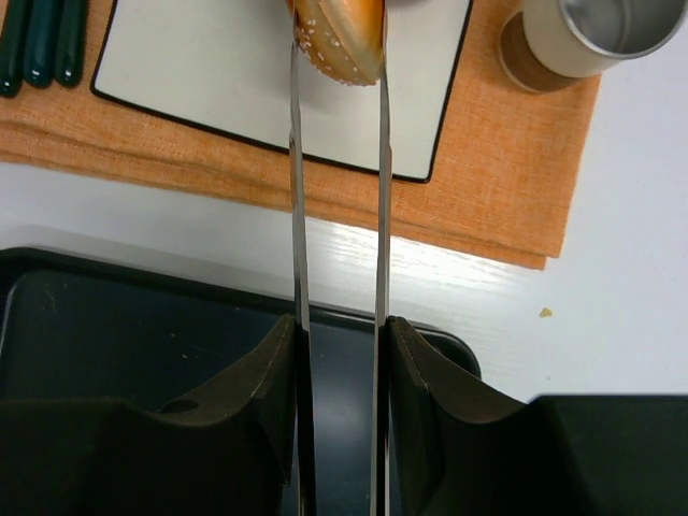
foreground pick, the spot at (90,226) vs the spot at (487,448): The spot at (487,448)
estimated depth of the spot at (581,206): 0.319 m
depth of the spot at (626,92): 0.315 m
sensor-to-spot at (432,73) distance: 0.277 m
